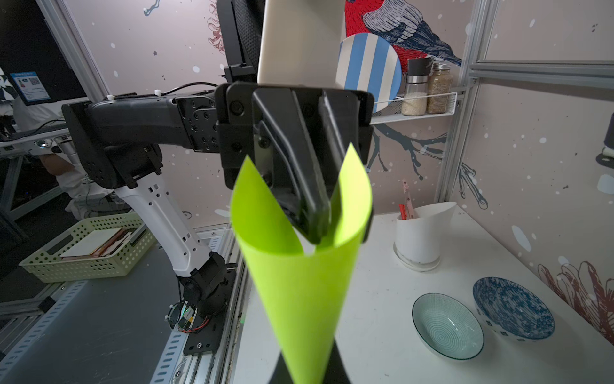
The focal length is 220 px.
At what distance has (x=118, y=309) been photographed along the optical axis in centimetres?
55.1

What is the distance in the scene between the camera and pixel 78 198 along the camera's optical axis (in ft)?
3.721

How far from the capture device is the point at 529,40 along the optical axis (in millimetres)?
482

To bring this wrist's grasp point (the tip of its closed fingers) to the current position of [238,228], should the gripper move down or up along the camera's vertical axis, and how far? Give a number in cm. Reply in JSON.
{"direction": "up", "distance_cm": 4.1}

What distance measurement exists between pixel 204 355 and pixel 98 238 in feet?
2.053

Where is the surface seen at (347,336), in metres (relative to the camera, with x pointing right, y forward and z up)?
(0.082, 0.447, -0.283)

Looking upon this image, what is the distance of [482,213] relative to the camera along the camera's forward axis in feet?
2.207

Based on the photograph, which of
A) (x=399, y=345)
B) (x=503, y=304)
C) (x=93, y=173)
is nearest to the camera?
(x=93, y=173)

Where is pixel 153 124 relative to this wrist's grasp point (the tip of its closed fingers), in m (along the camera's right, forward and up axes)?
(-0.193, 0.173, 0.126)

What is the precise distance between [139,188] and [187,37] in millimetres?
409

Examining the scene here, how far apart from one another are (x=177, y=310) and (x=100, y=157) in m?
0.365

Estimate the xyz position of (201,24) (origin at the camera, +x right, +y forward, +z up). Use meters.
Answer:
(-0.268, 0.540, 0.387)

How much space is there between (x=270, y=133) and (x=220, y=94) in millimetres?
51

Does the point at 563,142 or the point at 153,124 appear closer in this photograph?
the point at 153,124

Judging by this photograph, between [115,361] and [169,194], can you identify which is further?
[115,361]

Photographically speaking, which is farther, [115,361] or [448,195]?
[448,195]

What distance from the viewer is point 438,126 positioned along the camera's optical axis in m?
0.707

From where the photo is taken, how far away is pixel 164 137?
0.270 m

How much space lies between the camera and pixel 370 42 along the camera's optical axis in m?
0.584

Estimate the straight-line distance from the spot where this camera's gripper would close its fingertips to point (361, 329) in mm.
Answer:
438

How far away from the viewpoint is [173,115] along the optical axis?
0.813ft

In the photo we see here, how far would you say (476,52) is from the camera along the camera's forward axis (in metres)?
0.594

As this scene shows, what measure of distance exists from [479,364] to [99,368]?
0.742m

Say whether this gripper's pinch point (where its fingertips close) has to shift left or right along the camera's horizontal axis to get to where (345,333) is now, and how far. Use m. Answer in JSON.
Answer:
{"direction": "right", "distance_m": 0.079}

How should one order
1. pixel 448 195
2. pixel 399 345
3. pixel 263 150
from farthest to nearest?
pixel 448 195 > pixel 399 345 > pixel 263 150

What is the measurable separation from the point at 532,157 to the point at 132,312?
1042 millimetres

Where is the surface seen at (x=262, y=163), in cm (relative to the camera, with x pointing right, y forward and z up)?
(-2.8, 13.1, 1.5)
